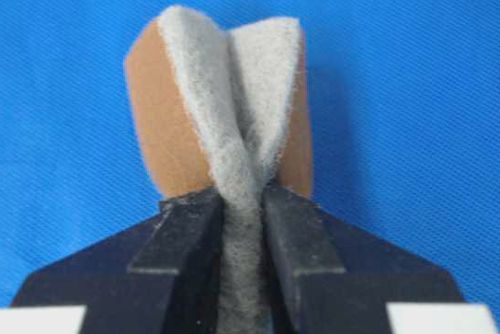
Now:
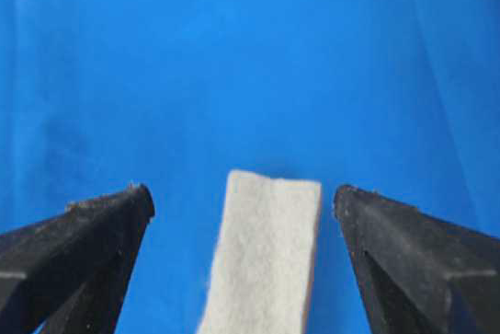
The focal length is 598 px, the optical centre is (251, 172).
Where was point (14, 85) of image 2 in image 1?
out of view
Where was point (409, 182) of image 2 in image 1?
[470, 32]
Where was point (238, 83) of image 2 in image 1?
out of view
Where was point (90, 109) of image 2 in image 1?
out of view
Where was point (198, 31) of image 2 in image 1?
out of view
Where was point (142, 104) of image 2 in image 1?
out of view
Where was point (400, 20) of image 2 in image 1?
out of view
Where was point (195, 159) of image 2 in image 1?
[86, 7]
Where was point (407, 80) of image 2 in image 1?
out of view
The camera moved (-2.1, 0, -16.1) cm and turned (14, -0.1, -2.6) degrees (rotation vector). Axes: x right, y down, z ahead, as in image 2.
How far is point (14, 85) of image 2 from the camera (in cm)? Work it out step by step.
In image 1: out of view, so can't triangulate
Depth ~ 40.5 cm
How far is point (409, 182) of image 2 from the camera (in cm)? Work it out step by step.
In image 1: (470, 32)
Lens distortion: small
With the camera's turn undone = (470, 32) rotated by (-14, 0.1, 2.6) degrees = (469, 190)
Shift in x = 469 - 409 = 60 px
Pixels from centre = 469 - 251 = 218 px
Depth = (focal length * move right - pixels from centre * move ahead) / shift = (598 * (-2.1) - 218 * (-16.1)) / 60 = (-1255.8 - (-3509.8)) / 60 = 2254 / 60 = 37.6 cm
